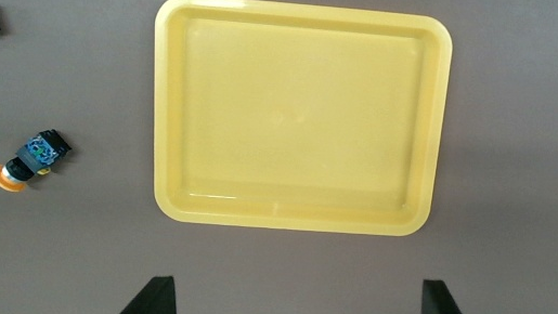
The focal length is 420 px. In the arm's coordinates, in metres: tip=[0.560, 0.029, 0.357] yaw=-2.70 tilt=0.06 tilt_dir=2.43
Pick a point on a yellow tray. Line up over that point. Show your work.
Yellow tray: pixel (296, 221)
Spot straight below the gripper: (312, 134)
Offset right in the image ≈ -0.021 m
Offset up in the image ≈ -0.103 m
Image right, in the arm's axes = (cos(yaw), sin(yaw)) = (cos(-2.70), sin(-2.70)) = (-0.904, -0.427)
Image up, in the arm's axes = (-sin(yaw), cos(yaw)) = (0.427, -0.904)
Move = offset right × image right + offset up × image up = -0.021 × (-0.904, -0.427) + (-0.103) × (0.427, -0.904) = (-0.025, 0.102) m
Target = tip + move = (0.560, 0.029) + (-0.025, 0.102) = (0.535, 0.131) m
Length of the move = √((-0.025)² + 0.102²) = 0.105 m
Lined up before moving (within 0.02 m)? 0.105 ≥ 0.02, so no
